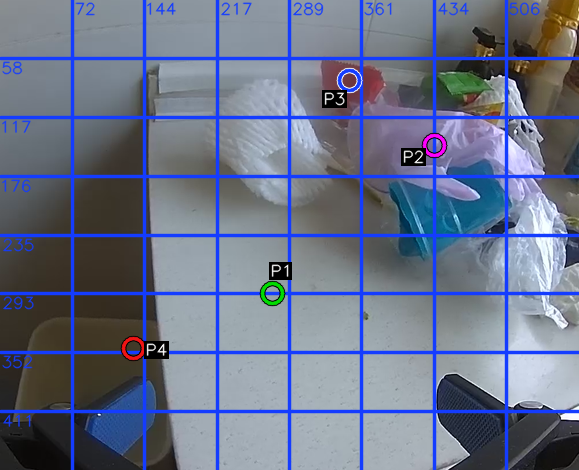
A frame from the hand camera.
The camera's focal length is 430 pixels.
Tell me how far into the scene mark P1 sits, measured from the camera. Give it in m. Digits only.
0.296
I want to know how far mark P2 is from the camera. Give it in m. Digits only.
0.320
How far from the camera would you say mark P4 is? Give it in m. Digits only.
0.609
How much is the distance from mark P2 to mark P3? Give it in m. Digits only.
0.129
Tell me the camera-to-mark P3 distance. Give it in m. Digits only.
0.404
